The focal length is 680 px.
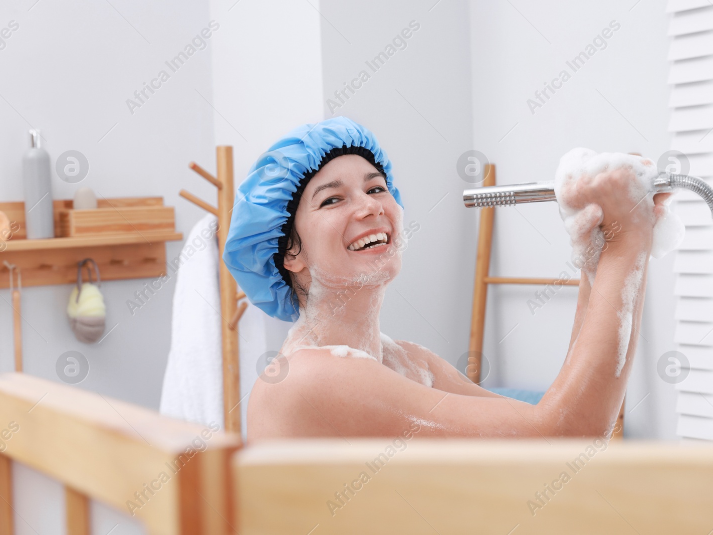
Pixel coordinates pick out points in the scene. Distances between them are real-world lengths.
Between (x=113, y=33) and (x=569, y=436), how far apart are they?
1.76m

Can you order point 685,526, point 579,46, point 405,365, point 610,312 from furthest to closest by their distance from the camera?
point 579,46 → point 405,365 → point 610,312 → point 685,526

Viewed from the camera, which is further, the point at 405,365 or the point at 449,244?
the point at 449,244

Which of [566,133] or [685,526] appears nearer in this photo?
[685,526]

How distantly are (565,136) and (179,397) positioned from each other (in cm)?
123

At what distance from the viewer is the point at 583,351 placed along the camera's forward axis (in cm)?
84

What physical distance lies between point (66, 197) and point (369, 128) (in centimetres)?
87

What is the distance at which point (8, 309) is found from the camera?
1.87 m

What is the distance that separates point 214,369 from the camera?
1703 millimetres

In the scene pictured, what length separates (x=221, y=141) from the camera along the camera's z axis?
2.13m

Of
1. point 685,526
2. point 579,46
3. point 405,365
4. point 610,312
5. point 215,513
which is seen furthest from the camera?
point 579,46

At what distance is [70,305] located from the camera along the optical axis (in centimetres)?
192

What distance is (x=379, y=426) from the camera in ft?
3.00

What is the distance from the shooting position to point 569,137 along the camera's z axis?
1841 millimetres

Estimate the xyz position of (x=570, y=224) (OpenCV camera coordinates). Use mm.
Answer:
(279, -56, 879)

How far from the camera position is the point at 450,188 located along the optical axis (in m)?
2.03

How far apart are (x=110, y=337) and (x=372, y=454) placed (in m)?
1.86

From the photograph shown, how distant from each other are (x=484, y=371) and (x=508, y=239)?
42cm

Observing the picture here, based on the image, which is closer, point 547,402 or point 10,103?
point 547,402

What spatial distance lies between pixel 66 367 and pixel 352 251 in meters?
1.22

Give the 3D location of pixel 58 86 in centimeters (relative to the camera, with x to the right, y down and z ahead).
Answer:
(-83, -50, 191)

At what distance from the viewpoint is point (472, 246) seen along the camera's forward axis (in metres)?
2.12

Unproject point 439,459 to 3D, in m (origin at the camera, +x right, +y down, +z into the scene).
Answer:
(0.04, 0.08, 0.30)
